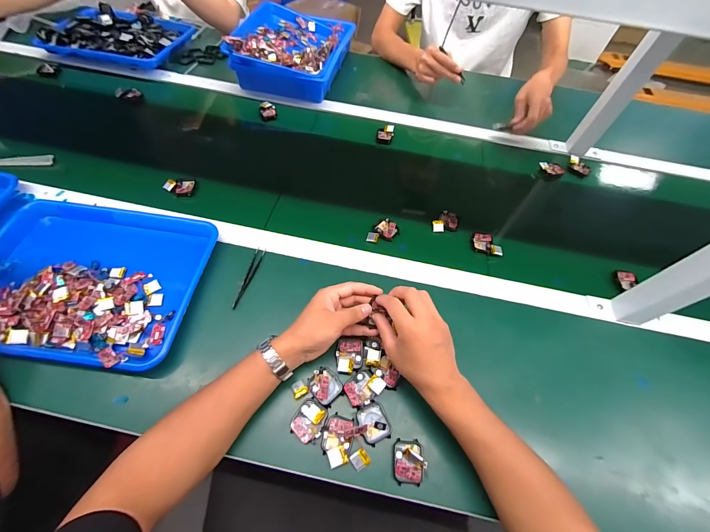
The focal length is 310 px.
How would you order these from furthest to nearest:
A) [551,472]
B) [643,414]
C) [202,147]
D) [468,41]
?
[202,147] > [468,41] > [643,414] > [551,472]

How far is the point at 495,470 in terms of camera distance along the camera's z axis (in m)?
0.331

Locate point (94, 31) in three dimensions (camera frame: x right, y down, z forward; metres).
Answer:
(-0.674, -0.605, 0.790)

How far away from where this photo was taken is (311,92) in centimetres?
73.9

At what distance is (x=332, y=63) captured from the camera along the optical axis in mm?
763

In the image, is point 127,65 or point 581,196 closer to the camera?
point 127,65

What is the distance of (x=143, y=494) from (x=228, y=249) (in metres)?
0.328

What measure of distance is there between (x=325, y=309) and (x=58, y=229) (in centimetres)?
49.2

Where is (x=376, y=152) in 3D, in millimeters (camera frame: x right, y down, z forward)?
(73, -391, 1050)

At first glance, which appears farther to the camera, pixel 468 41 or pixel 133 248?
pixel 468 41

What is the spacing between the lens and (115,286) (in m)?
0.460

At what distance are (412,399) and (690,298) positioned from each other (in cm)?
40.1

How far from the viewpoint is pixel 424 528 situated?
52.1 cm

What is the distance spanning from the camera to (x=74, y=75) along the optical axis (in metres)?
0.780

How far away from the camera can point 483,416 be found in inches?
13.89

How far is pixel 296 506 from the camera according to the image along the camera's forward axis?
494mm

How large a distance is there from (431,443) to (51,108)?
1347 mm

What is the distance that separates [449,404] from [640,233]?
33.62 inches

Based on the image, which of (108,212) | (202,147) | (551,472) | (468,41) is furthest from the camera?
(202,147)

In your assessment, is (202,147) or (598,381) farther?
(202,147)

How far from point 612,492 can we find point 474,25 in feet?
3.490

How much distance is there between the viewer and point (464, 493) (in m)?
0.363

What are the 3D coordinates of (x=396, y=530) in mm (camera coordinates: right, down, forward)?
(70, 442, 511)
